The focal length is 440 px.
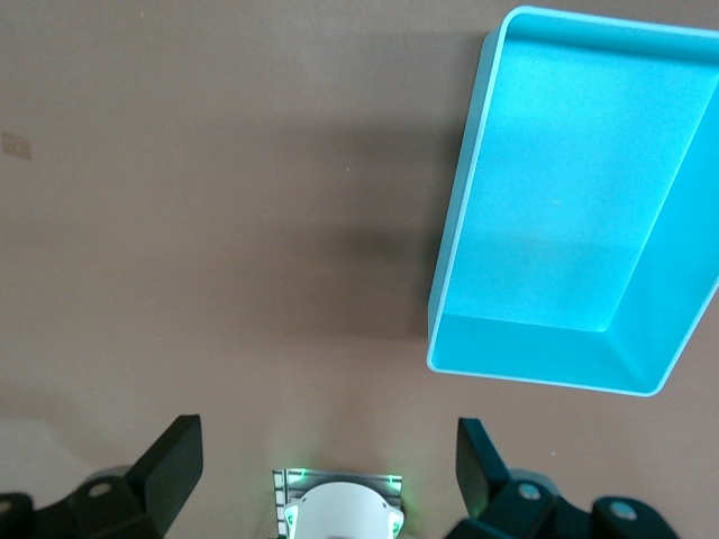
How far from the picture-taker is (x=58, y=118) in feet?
1.45

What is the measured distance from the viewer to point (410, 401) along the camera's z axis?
587mm

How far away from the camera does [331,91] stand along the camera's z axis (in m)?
0.42

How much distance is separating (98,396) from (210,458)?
0.18 meters

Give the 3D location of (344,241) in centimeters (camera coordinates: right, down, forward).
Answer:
(-2.0, -3.3, 48.9)

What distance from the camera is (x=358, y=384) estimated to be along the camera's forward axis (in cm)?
57.8

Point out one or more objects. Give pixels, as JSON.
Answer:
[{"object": "turquoise bin", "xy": [461, 270]}]

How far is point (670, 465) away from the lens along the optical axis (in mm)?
619

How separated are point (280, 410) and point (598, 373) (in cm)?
40.3

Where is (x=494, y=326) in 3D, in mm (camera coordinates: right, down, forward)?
(156, 65, 510)

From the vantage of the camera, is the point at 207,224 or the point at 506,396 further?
the point at 506,396

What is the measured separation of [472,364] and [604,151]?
25.2cm

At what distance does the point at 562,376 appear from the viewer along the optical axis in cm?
44.4

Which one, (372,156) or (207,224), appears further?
(207,224)

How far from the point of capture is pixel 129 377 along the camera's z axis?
0.59 meters

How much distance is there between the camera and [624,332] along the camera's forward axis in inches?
19.24

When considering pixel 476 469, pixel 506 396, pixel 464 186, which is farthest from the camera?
pixel 506 396

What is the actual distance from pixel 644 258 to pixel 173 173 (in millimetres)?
517
